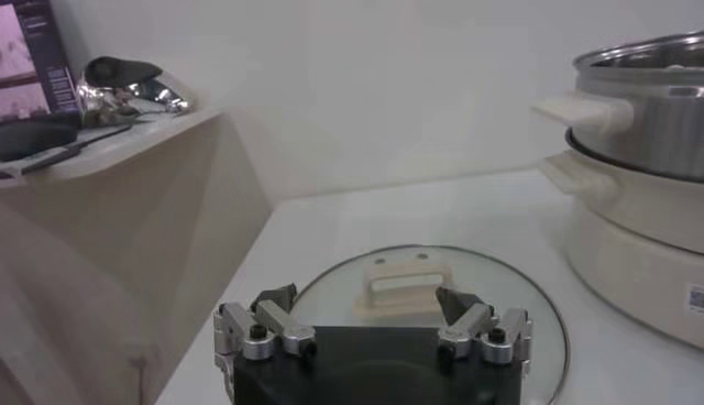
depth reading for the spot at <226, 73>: 25 in
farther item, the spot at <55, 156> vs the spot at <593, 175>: The spot at <55, 156>
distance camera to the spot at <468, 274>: 17 in
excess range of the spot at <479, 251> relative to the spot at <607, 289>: 5 in
